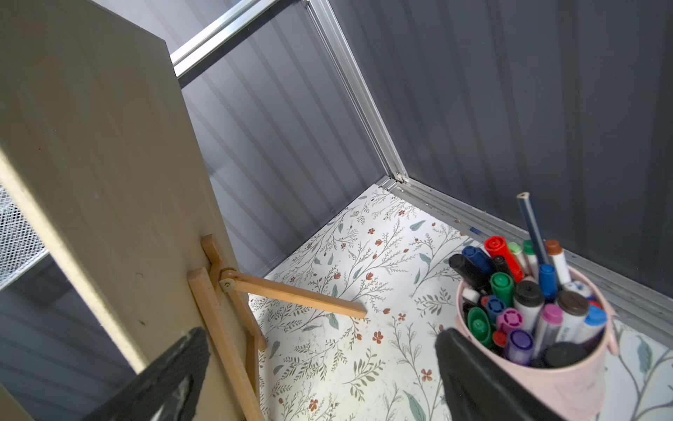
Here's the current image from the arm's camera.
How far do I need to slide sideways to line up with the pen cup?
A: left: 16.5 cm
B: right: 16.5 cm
B: right: 16.5 cm
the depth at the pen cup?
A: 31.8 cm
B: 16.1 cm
B: 16.1 cm
